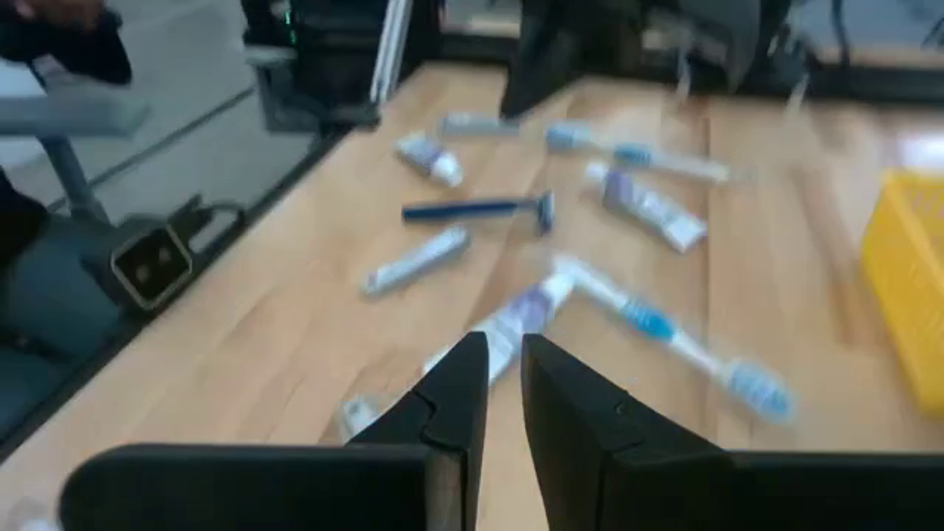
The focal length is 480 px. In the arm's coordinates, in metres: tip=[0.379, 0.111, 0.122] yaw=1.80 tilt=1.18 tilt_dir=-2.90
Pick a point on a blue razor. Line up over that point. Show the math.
Blue razor: pixel (480, 210)
Spot straight below the gripper: below the image
Offset right in the image ≈ -0.008 m
Offset up in the image ≈ 0.234 m
Image right, in the arm's axes = (cos(yaw), sin(yaw)) = (cos(1.80), sin(1.80)) = (-0.227, 0.974)
Image up, in the arm's axes = (-sin(yaw), cos(yaw)) = (-0.974, -0.227)
Move = offset right · image right + offset up · image up = -0.008 · (-0.227, 0.974) + 0.234 · (-0.974, -0.227) = (-0.226, -0.061) m
Goal = tip + move = (0.379, 0.111) + (-0.226, -0.061) = (0.153, 0.050) m
Length of the move = √((-0.226)² + (-0.061)²) = 0.234 m
Lined up before the move (within 0.02 m)? 0.234 ≥ 0.02, so no
